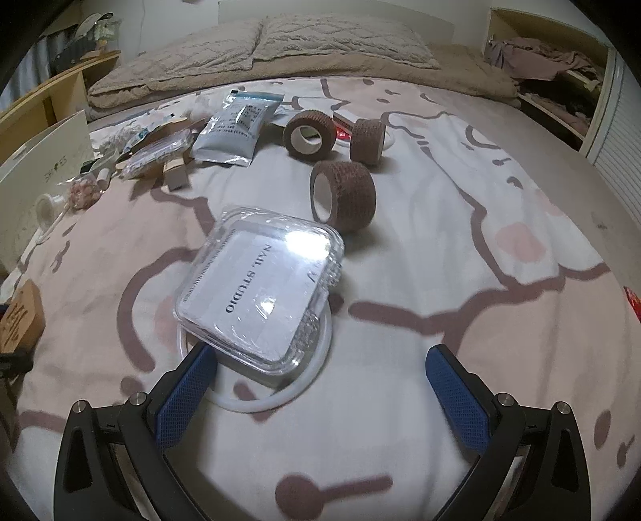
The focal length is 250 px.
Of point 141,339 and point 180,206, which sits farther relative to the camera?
point 180,206

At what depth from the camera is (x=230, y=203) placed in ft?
0.535

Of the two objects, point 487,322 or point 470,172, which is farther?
point 470,172

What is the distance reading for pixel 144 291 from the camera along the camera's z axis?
114 mm

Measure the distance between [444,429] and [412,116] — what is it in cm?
37.9

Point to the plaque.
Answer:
(20,319)

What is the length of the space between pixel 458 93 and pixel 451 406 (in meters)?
1.016

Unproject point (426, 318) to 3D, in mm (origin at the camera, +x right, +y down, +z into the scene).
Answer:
(51, 21, 114)

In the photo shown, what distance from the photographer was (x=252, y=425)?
3.15 inches

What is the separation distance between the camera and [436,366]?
0.090m

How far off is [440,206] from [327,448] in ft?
0.563

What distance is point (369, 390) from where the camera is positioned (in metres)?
0.093

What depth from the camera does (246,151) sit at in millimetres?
200

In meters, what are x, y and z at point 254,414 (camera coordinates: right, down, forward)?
(-0.026, 0.054, 0.083)

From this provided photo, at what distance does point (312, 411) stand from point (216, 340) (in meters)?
0.048

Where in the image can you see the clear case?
[261,293]

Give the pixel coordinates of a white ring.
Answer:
(281,397)

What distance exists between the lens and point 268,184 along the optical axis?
0.584 feet

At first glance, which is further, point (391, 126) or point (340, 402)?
point (391, 126)

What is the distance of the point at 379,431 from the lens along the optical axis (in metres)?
0.080
